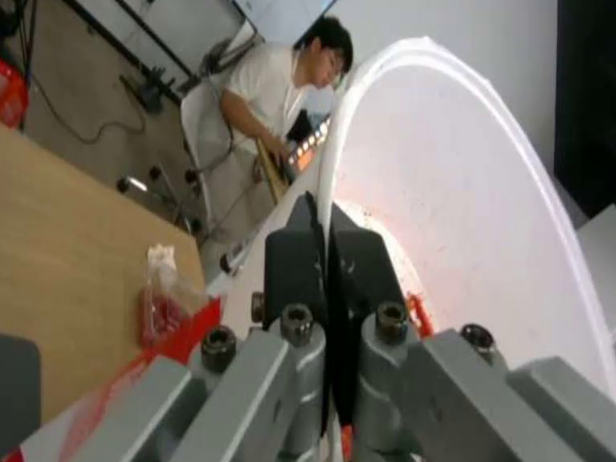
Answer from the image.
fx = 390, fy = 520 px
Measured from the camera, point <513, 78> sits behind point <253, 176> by 2.28 meters.
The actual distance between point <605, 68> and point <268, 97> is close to 3.75 meters.
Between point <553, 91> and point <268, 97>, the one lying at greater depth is point <553, 91>.
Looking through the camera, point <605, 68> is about 3.97 meters away.
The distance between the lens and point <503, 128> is 0.22 meters.
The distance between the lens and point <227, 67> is 1.98 meters.
